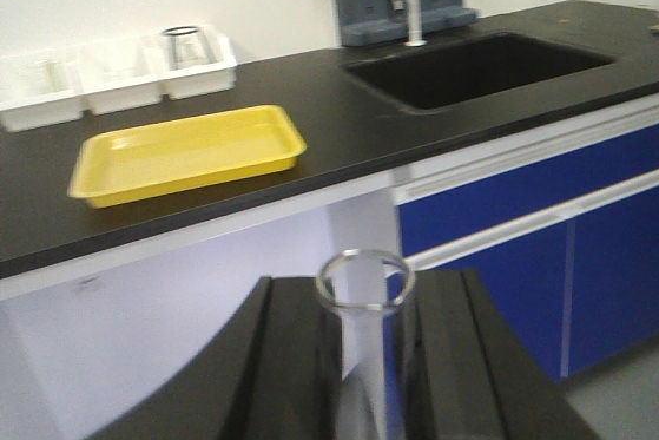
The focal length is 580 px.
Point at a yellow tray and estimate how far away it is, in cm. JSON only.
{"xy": [126, 165], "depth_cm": 96.8}
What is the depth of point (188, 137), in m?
1.040
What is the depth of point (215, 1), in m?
1.437
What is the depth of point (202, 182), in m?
0.848
